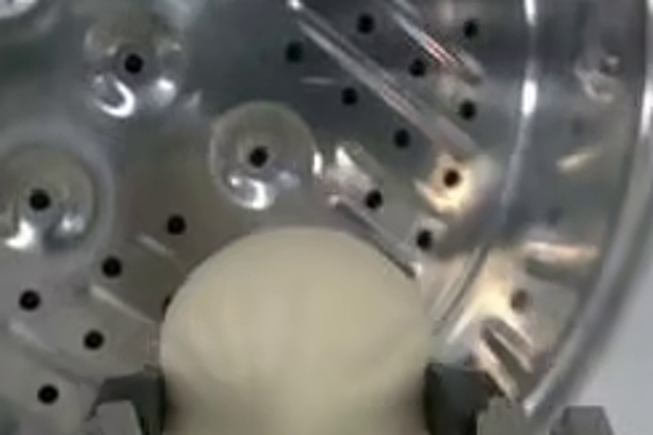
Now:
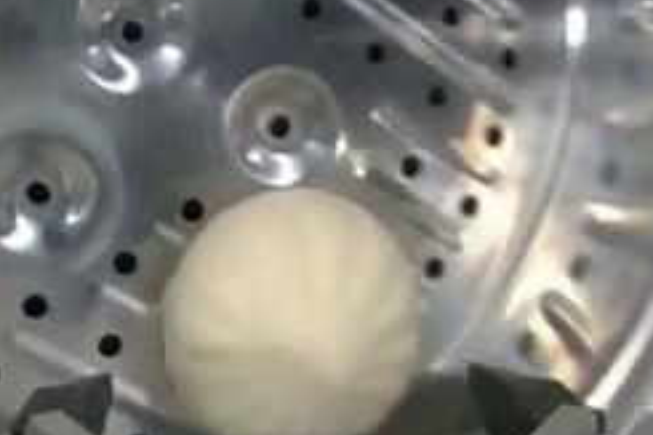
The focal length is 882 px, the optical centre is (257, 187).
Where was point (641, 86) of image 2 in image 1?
[582, 143]
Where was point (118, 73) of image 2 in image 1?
[119, 99]
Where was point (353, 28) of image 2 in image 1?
[330, 73]
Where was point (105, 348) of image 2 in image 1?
[89, 341]
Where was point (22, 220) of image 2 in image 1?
[24, 223]
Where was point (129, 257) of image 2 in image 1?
[115, 262]
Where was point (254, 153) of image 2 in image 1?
[234, 178]
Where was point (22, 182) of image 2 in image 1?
[26, 190]
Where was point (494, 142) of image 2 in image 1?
[451, 184]
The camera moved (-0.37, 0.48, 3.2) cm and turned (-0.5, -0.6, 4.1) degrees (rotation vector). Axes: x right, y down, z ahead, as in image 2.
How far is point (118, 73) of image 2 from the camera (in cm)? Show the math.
Match in image 1: (119, 99)
Lens distortion: small
Corrected for the turn = (119, 99) rotated by (0.5, 0.6, -4.1) degrees = (122, 101)
Parallax in y = 101 - 73 = 28 px
Pixels from centre = 101 - 187 = -86 px
Depth = (focal length * move down - pixels from centre * move ahead) / parallax = (882 * 0.48 - (-86) * 3.2) / 28 = (423.36 - (-275.2)) / 28 = 698.56 / 28 = 24.9 cm
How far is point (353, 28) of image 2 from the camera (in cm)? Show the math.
Match in image 1: (330, 73)
Lens distortion: small
Corrected for the turn = (330, 73) rotated by (0.5, 0.6, -4.1) degrees = (331, 60)
Parallax in y = 60 - 28 = 32 px
Pixels from centre = 60 - 187 = -127 px
Depth = (focal length * move down - pixels from centre * move ahead) / parallax = (882 * 0.48 - (-127) * 3.2) / 32 = (423.36 - (-406.4)) / 32 = 829.76 / 32 = 25.9 cm
